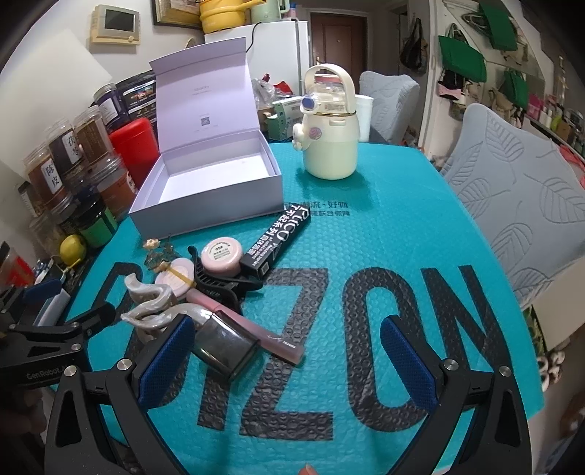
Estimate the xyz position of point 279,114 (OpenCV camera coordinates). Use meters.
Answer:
(-0.021, -0.315, 0.459)

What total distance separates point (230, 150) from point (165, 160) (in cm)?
14.5

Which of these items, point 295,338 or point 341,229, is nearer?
point 295,338

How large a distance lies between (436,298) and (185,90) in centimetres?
58.6

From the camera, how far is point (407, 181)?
357 mm

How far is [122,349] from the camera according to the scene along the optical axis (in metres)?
0.177

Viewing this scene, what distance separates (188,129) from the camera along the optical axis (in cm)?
39.1

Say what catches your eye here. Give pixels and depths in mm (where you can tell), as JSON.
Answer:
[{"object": "dark smoky cap", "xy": [225, 345], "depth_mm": 154}, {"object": "cream character bottle", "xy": [329, 143], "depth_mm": 308}, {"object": "pink tube", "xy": [252, 329]}, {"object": "pink round compact", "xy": [222, 255], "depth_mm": 234}, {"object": "black PUCO tube box", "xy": [279, 238], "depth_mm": 251}]

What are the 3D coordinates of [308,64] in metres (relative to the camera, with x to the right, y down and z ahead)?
(0.096, -0.900, 0.822)

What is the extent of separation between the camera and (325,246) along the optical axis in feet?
0.868

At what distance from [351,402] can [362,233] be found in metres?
0.199

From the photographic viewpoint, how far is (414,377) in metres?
0.069

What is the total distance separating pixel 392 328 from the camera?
9.3 centimetres

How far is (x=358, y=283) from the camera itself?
0.226 metres

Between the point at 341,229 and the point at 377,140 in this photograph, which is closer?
the point at 341,229

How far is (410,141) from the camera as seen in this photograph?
1870 millimetres

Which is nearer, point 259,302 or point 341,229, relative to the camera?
point 259,302

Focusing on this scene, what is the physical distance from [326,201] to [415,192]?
16.3cm
